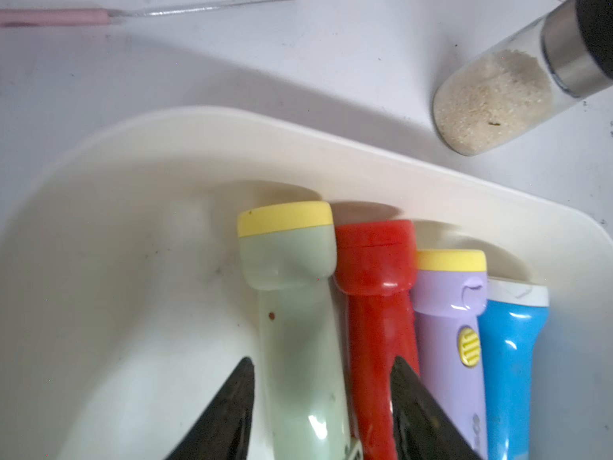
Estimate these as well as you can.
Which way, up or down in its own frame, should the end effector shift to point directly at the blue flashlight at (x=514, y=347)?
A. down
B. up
A
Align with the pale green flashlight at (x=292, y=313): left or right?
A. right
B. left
B
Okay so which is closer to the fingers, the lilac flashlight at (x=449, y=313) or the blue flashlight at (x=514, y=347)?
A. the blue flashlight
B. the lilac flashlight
B
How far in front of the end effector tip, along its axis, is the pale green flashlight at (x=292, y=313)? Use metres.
0.021m.
